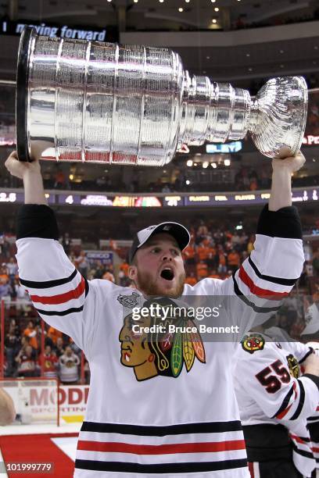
Estimate how far from the lens the stanley cup trophy is. Measure in feet.
=> 9.1
What distance is the point at (172, 331) from the camera at? Measure in feet.
=> 10.1
Please tell me the depth of the point at (148, 256) as seen from the camera. Measure in feet.
=> 10.8
Guess how far the point at (136, 77) is from the lens. Measure in feet.
=> 9.1
How far into the scene is the point at (261, 358), counting from the camera? Measure in feet.
=> 13.4
How long would a straight line from the point at (172, 331) to the stanley cup trophy located at (138, 105) be? Measure in feet.
=> 2.6
What's the distance between the point at (136, 77) and the point at (148, 256)? Measure in feet.
=> 2.5
